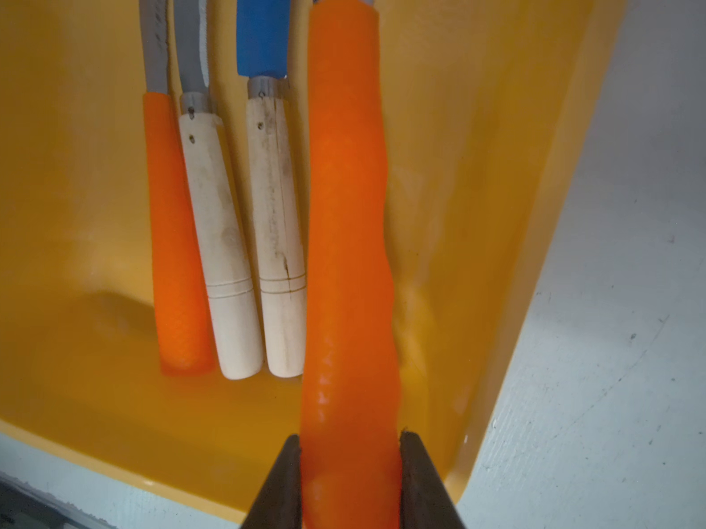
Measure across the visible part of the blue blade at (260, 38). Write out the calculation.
Actual size ~ 2.3 cm
Edge pixels: (236, 38), (288, 39)
Apparent size = sqrt((288 - 236)**2 + (39 - 38)**2) = 52 px
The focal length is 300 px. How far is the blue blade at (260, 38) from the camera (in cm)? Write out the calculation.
Depth = focal length * actual size / apparent size = 300 * 2.3 / 52 = 13.3 cm
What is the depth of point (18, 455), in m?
0.24
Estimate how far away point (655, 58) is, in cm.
12.1
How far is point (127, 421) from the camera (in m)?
0.16
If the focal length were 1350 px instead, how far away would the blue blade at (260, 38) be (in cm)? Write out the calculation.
Depth = focal length * actual size / apparent size = 1350 * 2.3 / 52 = 59.7 cm
